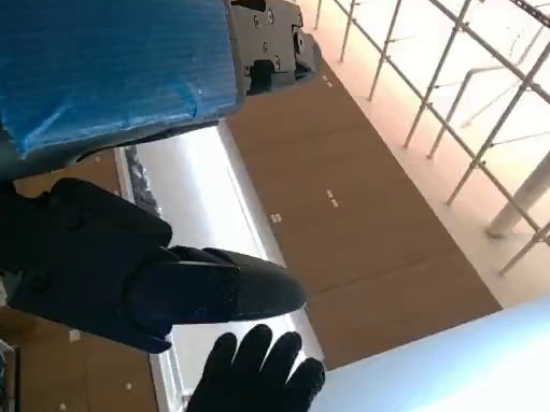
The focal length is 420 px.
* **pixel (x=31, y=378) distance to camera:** 1.56 metres.
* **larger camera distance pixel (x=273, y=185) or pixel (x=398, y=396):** Pixel (x=273, y=185).
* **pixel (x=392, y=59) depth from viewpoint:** 3.40 metres.
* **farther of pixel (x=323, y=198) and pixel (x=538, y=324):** Pixel (x=323, y=198).
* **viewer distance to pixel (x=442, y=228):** 2.13 metres.
